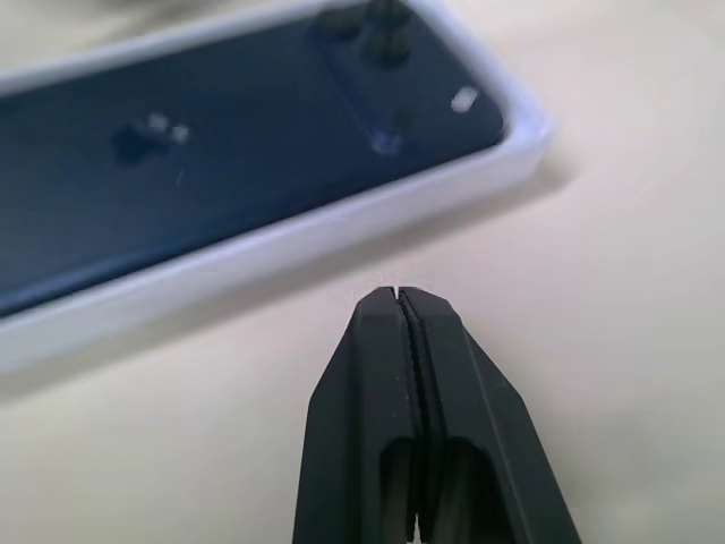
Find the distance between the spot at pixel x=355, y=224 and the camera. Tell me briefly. Somewhere near 11.5 cm.
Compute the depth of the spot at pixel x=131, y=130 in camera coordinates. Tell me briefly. 12.1 cm or so.
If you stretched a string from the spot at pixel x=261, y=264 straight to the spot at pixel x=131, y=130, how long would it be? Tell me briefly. I'd say 5.3 cm.
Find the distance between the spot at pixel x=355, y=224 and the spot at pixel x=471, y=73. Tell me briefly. Close to 6.2 cm.
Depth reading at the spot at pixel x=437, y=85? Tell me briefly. Around 12.6 cm.
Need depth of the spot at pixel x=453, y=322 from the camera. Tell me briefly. Roughly 7.6 cm.
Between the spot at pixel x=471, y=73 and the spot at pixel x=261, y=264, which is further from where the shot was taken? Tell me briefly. My answer is the spot at pixel x=471, y=73.
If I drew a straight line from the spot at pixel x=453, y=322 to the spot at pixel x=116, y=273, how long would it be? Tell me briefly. approx 7.4 cm
